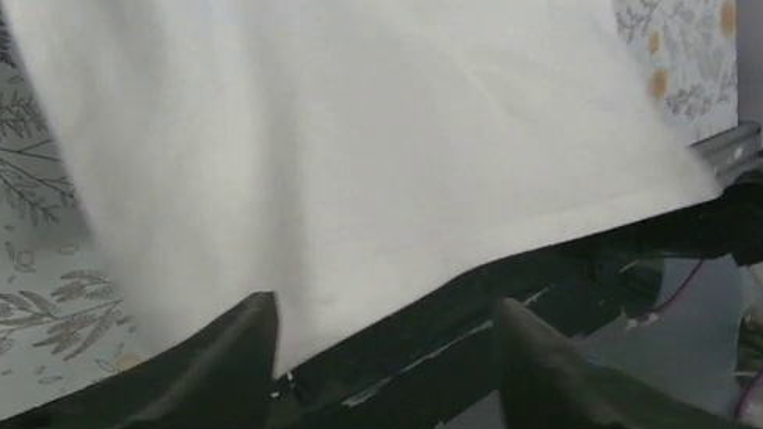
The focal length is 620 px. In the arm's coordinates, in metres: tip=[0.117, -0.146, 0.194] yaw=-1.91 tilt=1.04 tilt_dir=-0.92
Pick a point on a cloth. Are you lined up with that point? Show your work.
Cloth: at (335, 80)
Going straight down, the gripper lands at: (123, 251)
Gap right in the picture ~ 0.108 m
Gap up in the picture ~ 0.086 m
Picture right, in the arm's axes = (cos(yaw), sin(yaw)) = (cos(-1.91), sin(-1.91)) = (-0.333, -0.943)
Picture up, in the arm's axes = (-sin(yaw), cos(yaw)) = (0.943, -0.333)
Move = gap right * picture right + gap up * picture up = 0.108 * (-0.333, -0.943) + 0.086 * (0.943, -0.333) = (0.045, -0.130) m
Goal = tip + move = (0.117, -0.146) + (0.045, -0.130) = (0.162, -0.276) m
Distance to move = sqrt(0.045**2 + (-0.130)**2) = 0.138 m
Lined up (within 0.02 m)? 0.138 >= 0.02, so no
